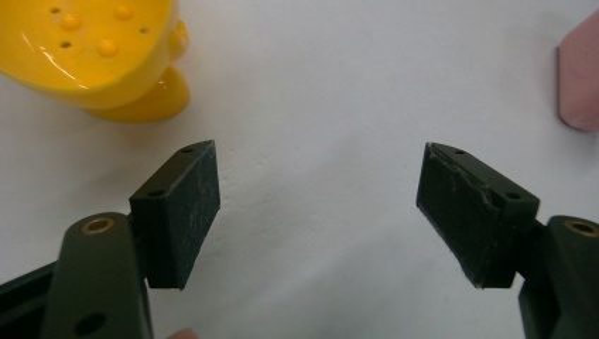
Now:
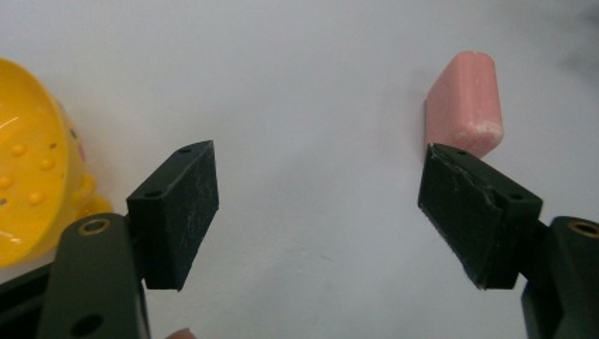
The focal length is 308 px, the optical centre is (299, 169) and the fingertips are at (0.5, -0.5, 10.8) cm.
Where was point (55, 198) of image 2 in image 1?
[131, 54]
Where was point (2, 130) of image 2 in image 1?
out of view
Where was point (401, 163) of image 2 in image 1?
[531, 111]
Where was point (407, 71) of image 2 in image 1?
[536, 13]
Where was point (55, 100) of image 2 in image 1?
out of view
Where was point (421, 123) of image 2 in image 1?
[553, 71]
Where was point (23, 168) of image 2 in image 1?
[94, 10]
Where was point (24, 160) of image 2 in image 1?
[96, 2]
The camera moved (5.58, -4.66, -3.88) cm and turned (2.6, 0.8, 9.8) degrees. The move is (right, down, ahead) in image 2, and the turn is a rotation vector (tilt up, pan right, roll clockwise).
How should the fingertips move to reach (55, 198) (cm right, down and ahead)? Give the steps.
In image 1: (131, 54)
Lens distortion: small
With the camera's turn undone = (131, 54) rotated by (-2.6, -0.8, -9.8) degrees = (112, 99)
Disparity in y = 99 - 198 = -99 px
Pixels from centre = 99 - 169 = -70 px
Depth = (focal length * move down - pixels from centre * move ahead) / disparity = (308 * (-4.66) - (-70) * (-3.88)) / (-99) = (-1435.28 - 271.6) / (-99) = -1706.88 / (-99) = 17.2 cm
Right of the camera: about -13.8 cm
Down from the camera: about 1.6 cm
From the fingertips = (right, down, depth) - fingertips = (-13.8, 1.6, 17.2) - (0.5, -0.5, 10.8) = (-14.3, 2.1, 6.4) cm
Between the fingers? no
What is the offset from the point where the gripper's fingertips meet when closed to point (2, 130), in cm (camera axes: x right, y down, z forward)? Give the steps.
In image 1: out of view, so can't triangulate
Depth: about 18.1 cm
Right of the camera: about -17.7 cm
Down from the camera: about -2.3 cm
From the fingertips = (right, down, depth) - fingertips = (-17.7, -2.3, 18.1) - (0.5, -0.5, 10.8) = (-18.2, -1.8, 7.3) cm
Between the fingers? no
